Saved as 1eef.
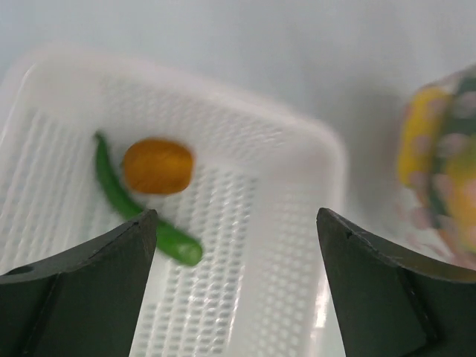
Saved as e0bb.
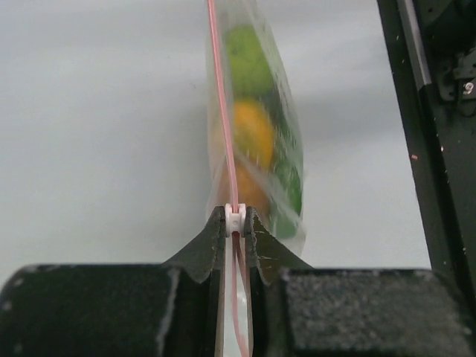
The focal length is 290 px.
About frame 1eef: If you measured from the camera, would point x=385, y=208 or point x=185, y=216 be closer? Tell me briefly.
Point x=185, y=216 is in front.

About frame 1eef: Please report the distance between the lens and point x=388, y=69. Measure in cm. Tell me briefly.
Around 39 cm.

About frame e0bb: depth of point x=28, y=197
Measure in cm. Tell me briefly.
It's 43 cm away.

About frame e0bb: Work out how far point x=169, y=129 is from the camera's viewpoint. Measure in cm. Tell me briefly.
Looks like 43 cm.

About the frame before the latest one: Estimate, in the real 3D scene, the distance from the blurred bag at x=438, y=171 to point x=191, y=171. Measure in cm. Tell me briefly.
Straight line: 23 cm.

